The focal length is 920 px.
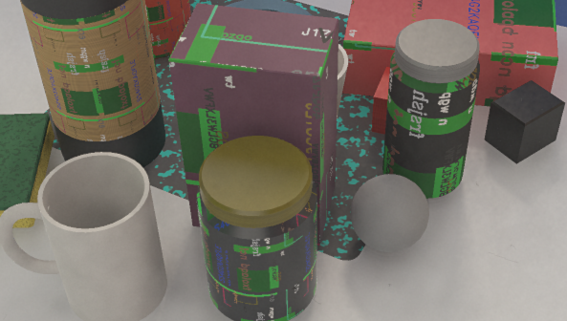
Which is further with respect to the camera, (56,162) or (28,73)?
(28,73)

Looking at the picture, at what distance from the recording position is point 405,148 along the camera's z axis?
67.8cm

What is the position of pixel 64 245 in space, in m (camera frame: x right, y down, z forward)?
(-0.139, 0.054, 0.579)

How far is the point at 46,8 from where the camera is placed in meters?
0.63

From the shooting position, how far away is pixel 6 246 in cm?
62.1

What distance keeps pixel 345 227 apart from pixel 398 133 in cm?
8.3

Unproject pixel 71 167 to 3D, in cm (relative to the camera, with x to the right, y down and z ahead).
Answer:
(-14.2, 0.5, 61.2)

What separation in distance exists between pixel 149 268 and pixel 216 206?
0.291 feet

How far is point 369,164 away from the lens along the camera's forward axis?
0.74 meters

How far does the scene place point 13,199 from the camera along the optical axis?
0.69m

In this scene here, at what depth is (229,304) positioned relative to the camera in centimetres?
61.7

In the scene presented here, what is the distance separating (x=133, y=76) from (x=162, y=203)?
103mm

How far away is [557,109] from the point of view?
0.73 metres

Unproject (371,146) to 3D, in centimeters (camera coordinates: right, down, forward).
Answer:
(7.3, -1.1, 75.8)

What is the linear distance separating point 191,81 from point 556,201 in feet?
1.00

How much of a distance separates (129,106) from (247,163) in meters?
0.16

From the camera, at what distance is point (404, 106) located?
2.143ft

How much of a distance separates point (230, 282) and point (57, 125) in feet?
0.71

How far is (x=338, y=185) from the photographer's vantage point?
72.7cm
